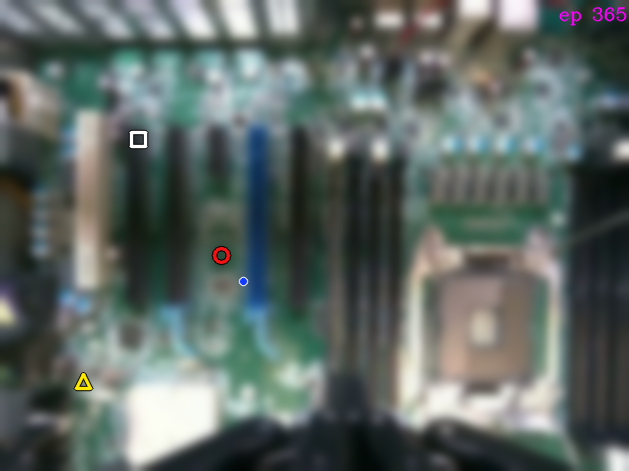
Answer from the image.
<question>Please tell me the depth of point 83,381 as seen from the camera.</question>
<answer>I'd estimate 20.1 cm.</answer>
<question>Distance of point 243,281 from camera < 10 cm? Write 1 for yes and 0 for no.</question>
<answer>0</answer>
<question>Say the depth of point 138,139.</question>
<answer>The depth is 19.0 cm.</answer>
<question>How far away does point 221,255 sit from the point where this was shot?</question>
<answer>I'd say 20.1 cm.</answer>
